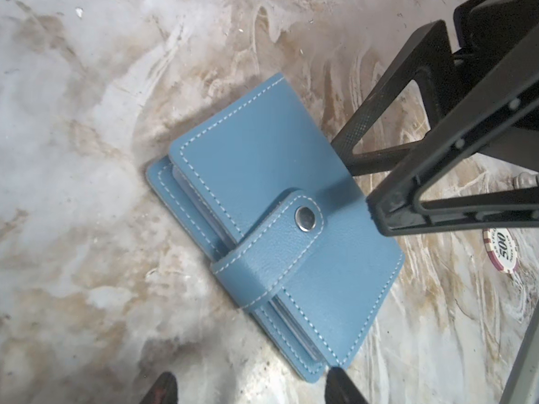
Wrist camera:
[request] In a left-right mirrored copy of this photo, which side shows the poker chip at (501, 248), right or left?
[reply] left
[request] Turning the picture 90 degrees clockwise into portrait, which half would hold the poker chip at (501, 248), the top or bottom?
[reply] bottom
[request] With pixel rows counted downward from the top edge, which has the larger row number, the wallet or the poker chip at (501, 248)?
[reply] the poker chip
